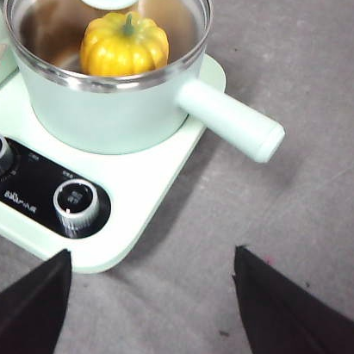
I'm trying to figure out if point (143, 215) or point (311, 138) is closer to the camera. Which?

Point (143, 215).

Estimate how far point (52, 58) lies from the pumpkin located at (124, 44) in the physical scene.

Approximately 0.073 m.

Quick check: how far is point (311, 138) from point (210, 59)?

Approximately 0.141 m.

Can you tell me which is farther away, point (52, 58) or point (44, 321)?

Point (52, 58).

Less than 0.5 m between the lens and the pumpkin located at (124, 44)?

Yep.

